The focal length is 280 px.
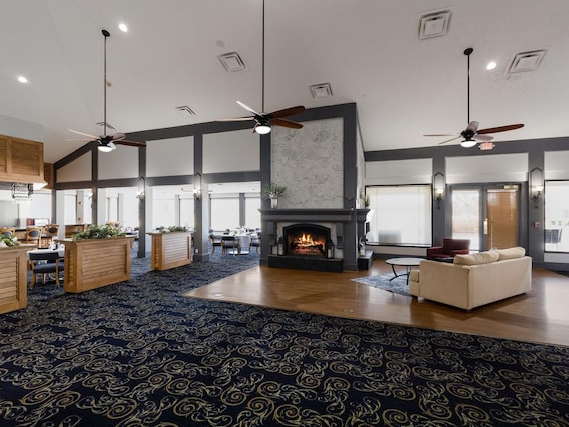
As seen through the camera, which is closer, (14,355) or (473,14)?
(14,355)

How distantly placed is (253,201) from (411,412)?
556 inches

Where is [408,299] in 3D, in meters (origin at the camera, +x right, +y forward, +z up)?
(2.10, 4.77, -1.46)

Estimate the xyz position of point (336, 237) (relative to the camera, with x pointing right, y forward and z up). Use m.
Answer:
(1.33, 7.23, -0.61)

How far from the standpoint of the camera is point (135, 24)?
5.19 metres

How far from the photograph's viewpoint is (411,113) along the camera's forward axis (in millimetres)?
7118

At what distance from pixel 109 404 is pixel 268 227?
19.4 feet

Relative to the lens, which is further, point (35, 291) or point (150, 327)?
point (35, 291)

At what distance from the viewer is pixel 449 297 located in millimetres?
4302

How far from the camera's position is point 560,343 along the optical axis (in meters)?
3.15

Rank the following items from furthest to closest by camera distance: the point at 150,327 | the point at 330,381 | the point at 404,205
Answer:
the point at 404,205 → the point at 150,327 → the point at 330,381

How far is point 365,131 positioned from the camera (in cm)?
837

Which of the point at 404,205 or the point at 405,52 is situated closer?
the point at 405,52

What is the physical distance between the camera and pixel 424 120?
24.2 feet

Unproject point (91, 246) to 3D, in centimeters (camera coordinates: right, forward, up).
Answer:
(-384, 550, -65)

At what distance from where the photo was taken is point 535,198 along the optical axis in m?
7.82

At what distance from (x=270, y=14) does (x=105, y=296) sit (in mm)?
5698

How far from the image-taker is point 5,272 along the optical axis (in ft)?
13.6

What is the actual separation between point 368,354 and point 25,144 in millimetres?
10506

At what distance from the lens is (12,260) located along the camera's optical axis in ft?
13.9

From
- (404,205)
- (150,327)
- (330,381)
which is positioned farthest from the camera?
(404,205)

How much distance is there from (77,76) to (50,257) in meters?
4.48

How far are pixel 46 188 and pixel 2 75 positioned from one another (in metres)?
6.17
